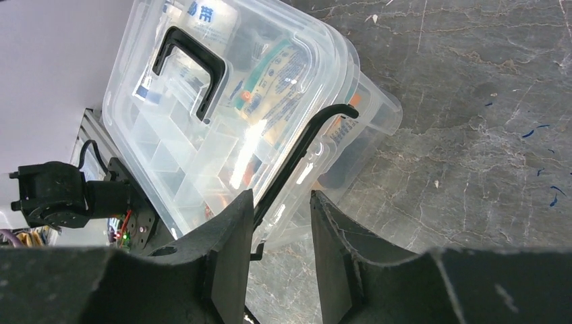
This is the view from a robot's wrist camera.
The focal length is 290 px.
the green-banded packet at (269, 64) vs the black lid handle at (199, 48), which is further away The black lid handle
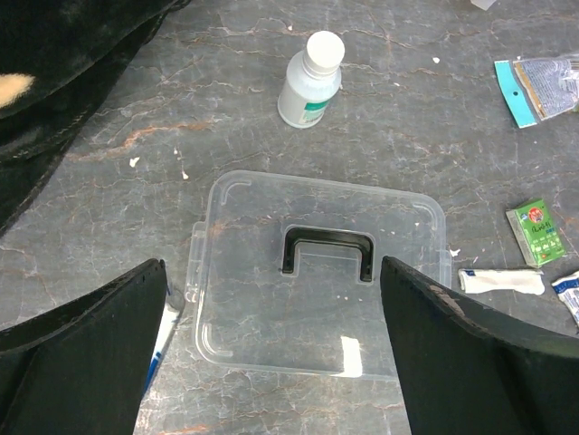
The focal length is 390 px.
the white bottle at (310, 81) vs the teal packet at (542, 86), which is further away The teal packet
